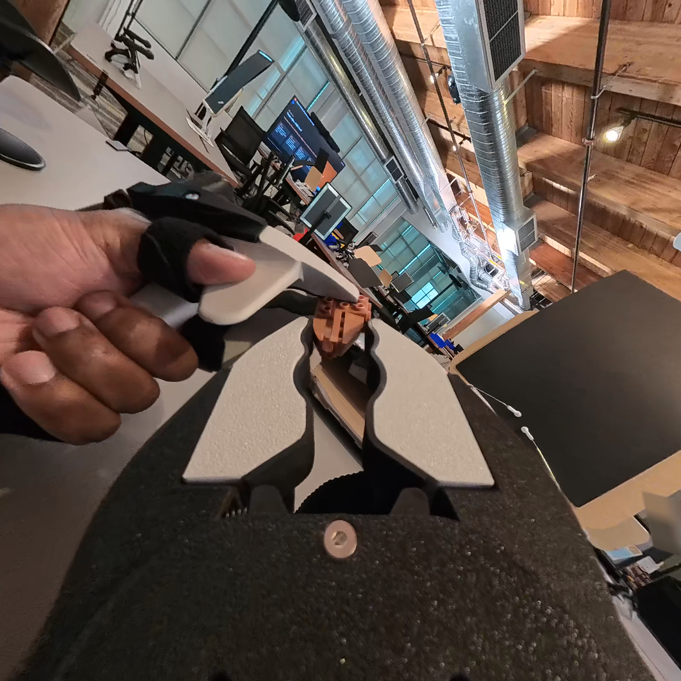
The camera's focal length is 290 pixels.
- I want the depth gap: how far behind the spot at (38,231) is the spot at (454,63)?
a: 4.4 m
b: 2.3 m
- b: 2.3 m
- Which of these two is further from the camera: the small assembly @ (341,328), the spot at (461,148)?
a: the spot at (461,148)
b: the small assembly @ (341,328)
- a: the spot at (461,148)
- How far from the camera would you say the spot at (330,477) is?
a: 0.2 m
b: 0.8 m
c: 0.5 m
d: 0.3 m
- d: 0.3 m
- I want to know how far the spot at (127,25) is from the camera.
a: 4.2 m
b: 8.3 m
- a: 4.2 m
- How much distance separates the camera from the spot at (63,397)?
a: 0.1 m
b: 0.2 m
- a: 0.1 m
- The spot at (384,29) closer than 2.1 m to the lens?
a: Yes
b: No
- b: No
